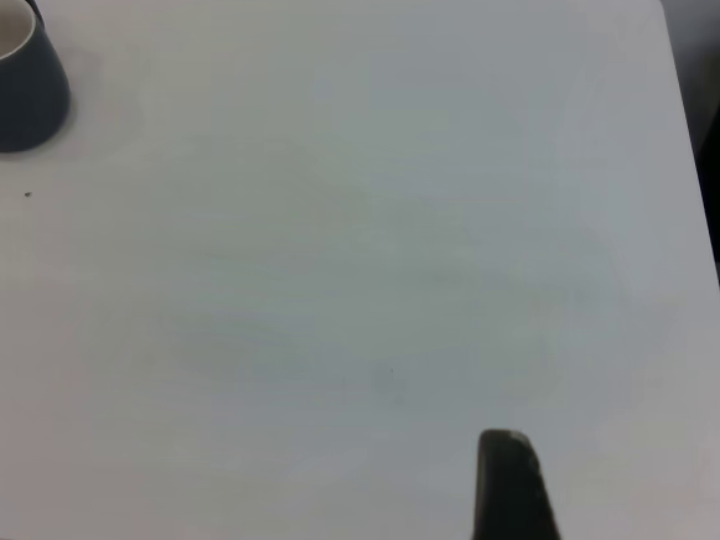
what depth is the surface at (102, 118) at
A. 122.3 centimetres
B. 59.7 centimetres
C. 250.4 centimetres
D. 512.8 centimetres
B. 59.7 centimetres
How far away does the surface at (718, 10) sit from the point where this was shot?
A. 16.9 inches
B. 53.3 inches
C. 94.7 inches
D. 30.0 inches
D. 30.0 inches
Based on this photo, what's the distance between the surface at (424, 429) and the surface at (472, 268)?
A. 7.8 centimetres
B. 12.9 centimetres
B. 12.9 centimetres
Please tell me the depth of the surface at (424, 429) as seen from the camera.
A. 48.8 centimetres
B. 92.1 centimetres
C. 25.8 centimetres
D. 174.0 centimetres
A. 48.8 centimetres
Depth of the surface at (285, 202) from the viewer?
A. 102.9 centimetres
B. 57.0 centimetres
B. 57.0 centimetres
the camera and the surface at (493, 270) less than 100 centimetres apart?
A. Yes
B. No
A. Yes
